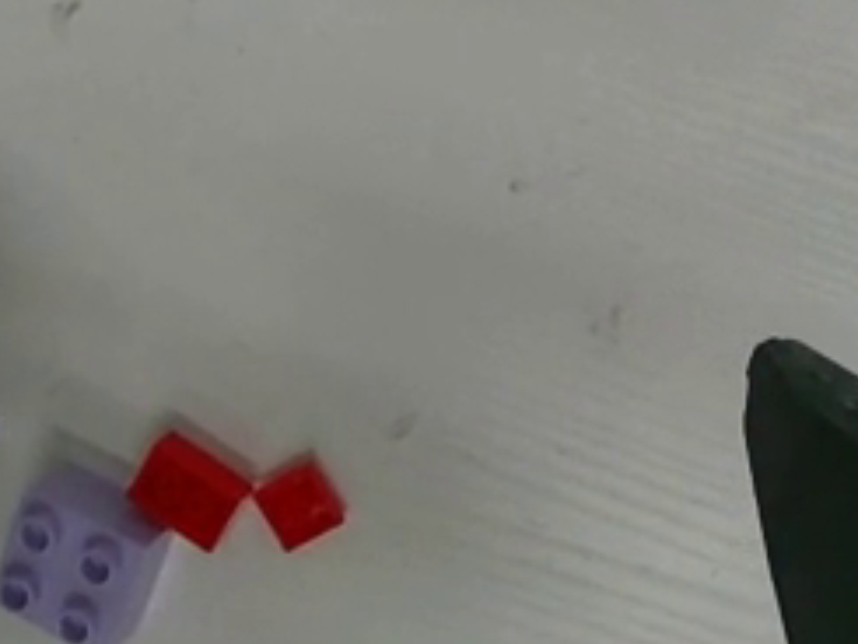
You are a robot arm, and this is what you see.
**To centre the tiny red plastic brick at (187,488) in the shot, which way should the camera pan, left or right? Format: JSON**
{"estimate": "left"}

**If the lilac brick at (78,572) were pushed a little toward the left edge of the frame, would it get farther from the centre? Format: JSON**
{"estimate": "yes"}

